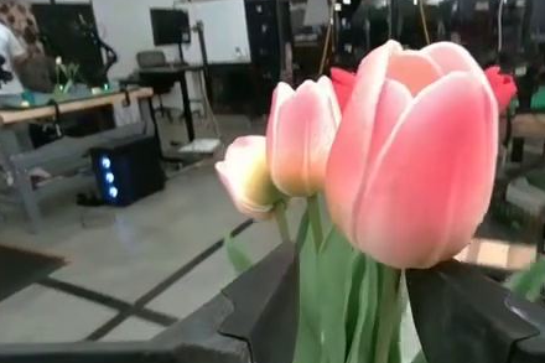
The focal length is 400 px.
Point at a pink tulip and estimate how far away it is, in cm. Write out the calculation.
Location: (413, 157)
Edge pixels: (337, 135), (495, 171)
Size in pixels = √((495 - 337)² + (171 - 135)²) = 162 px
Physical size ≈ 3.4 cm
Depth = focal length × physical size / size in pixels = 400 × 3.4 / 162 = 8.4 cm
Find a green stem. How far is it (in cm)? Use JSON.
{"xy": [280, 208], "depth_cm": 19.0}
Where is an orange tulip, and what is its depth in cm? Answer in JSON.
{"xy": [242, 169], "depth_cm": 19.2}
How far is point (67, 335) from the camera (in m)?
1.82
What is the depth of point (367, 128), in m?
0.08
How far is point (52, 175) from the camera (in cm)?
309.3
